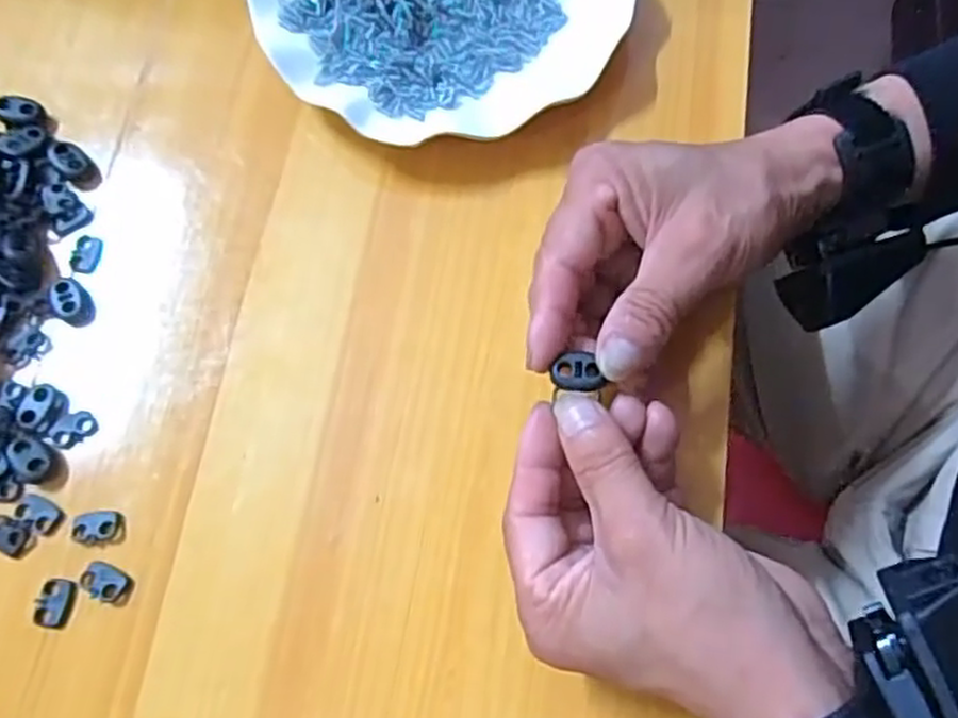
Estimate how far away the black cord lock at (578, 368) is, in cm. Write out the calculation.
Endpoints: (549, 376), (604, 376)
Real span ~ 2.1 cm
Span in pixels = 604 - 549 = 55 px
Focal length ~ 790 px
Distance from the camera = focal length * real span / span in pixels = 790 * 2.1 / 55 = 30.2 cm
